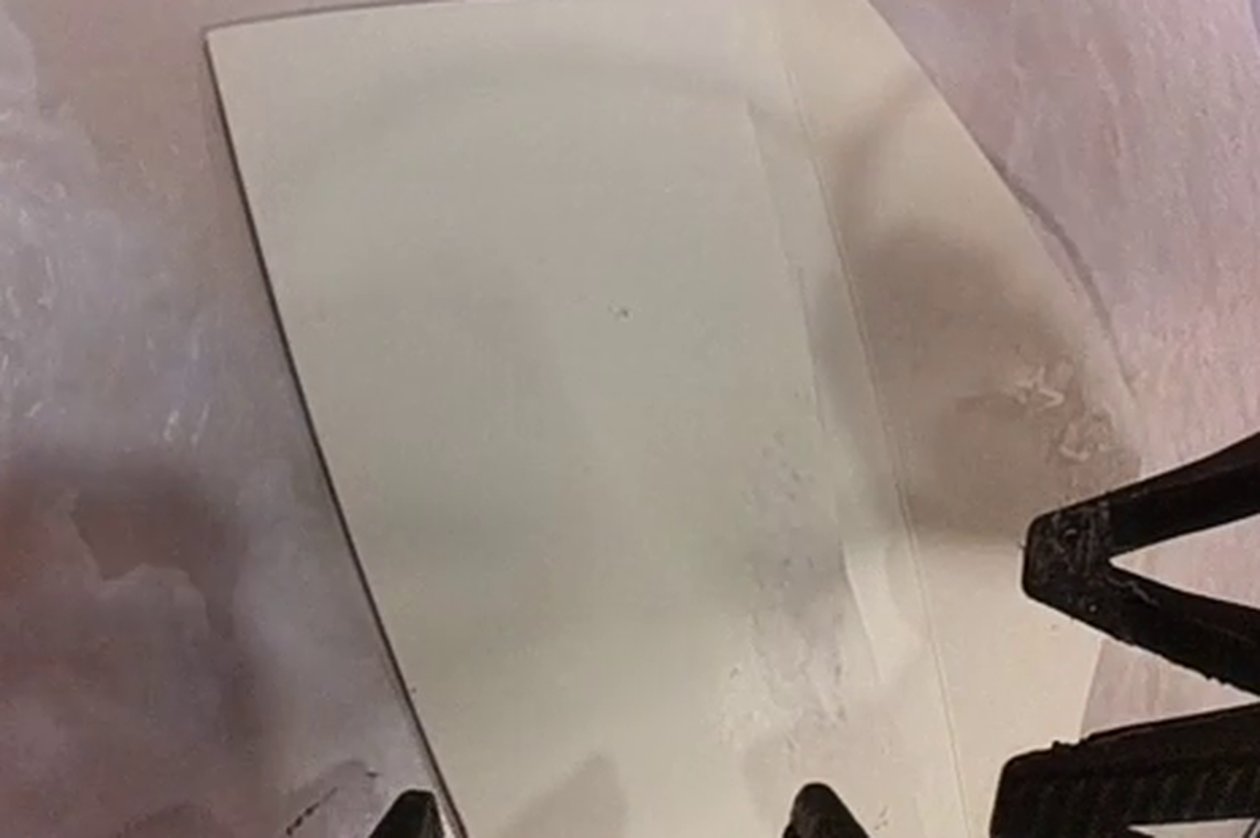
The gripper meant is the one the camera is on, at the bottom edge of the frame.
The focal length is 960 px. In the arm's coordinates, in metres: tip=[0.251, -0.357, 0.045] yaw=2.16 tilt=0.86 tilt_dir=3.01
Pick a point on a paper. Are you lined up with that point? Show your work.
Paper: pixel (574, 231)
Where the gripper would land if lowered straight down: (447, 756)
Gap right in the picture ≈ 0.021 m
Gap up in the picture ≈ 0.077 m
Picture right, in the arm's axes = (cos(yaw), sin(yaw)) = (cos(2.16), sin(2.16)) = (-0.556, 0.831)
Picture up, in the arm's axes = (-sin(yaw), cos(yaw)) = (-0.831, -0.556)
Move = gap right * picture right + gap up * picture up = 0.021 * (-0.556, 0.831) + 0.077 * (-0.831, -0.556) = (-0.076, -0.025) m
New position = tip + move = (0.251, -0.357) + (-0.076, -0.025) = (0.175, -0.382) m
Length of the move = sqrt((-0.076)^2 + (-0.025)^2) = 0.080 m
Lined up (within 0.02 m)? 0.080 >= 0.02, so no
